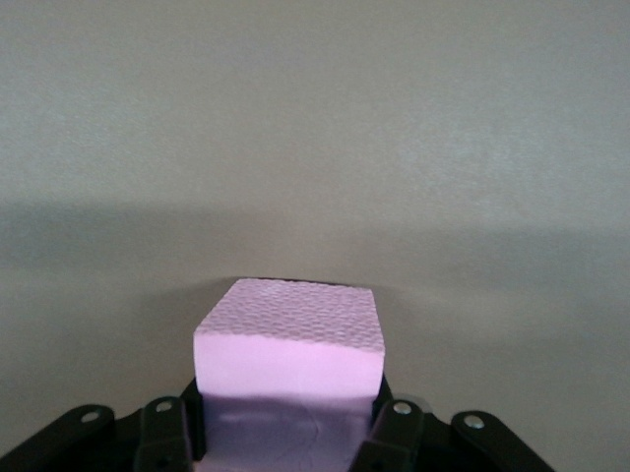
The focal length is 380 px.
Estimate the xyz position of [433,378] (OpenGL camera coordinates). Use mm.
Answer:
(59, -70, -194)

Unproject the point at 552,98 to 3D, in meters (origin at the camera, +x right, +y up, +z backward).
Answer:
(0.112, 0.067, -0.180)

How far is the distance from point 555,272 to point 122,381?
0.221 m

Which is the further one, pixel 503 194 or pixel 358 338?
pixel 503 194

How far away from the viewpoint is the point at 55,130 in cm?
16.8

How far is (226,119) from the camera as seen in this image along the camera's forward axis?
17.2cm

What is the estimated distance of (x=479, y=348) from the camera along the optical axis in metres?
0.193

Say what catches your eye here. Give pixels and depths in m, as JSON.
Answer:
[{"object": "pink cube", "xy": [287, 339], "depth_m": 0.115}]

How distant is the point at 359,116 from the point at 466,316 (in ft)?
0.364

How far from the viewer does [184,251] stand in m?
0.178

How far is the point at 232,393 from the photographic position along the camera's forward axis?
0.119 m

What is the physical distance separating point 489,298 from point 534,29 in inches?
5.08

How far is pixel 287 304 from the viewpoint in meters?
0.145

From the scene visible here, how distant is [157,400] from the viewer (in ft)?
0.379

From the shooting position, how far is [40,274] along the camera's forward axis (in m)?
0.174

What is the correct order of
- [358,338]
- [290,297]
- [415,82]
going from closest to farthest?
[358,338], [290,297], [415,82]

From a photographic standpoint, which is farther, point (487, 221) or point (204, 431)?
point (487, 221)

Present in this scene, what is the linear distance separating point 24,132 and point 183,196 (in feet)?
0.242
